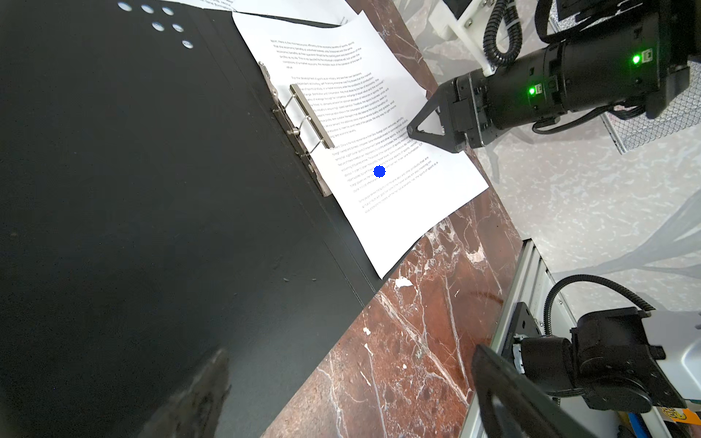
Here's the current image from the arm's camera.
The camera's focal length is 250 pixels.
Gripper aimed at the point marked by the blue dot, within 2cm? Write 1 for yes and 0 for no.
0
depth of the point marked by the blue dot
31.8cm
